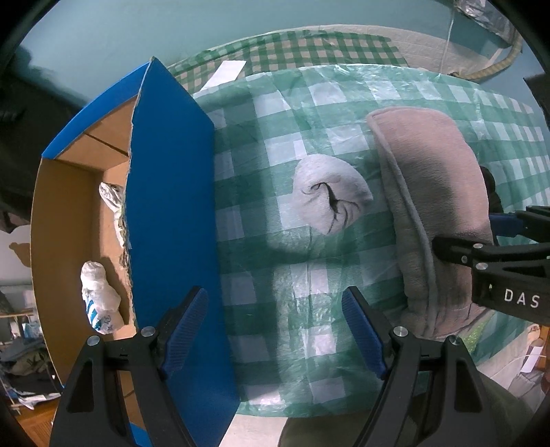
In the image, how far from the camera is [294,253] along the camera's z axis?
178 mm

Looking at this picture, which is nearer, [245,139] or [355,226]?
[355,226]

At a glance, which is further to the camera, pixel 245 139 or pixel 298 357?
pixel 245 139

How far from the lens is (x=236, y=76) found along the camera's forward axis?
57.1 cm

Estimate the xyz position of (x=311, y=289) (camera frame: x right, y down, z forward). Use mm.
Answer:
(32, 49, 173)

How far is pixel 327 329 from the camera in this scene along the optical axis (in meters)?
0.167

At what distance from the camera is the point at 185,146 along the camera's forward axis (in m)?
0.140

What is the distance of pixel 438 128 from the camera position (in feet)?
0.415

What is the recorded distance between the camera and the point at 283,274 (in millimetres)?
178

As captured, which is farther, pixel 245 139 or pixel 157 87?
pixel 245 139

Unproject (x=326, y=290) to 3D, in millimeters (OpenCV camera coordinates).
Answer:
(45, 50, 171)

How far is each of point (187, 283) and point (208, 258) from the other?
4.2 centimetres

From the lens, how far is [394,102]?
6.68 inches

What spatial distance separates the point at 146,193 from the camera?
0.095 m

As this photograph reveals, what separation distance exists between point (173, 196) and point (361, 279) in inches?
6.22

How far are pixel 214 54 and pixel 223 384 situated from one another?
2.995 feet

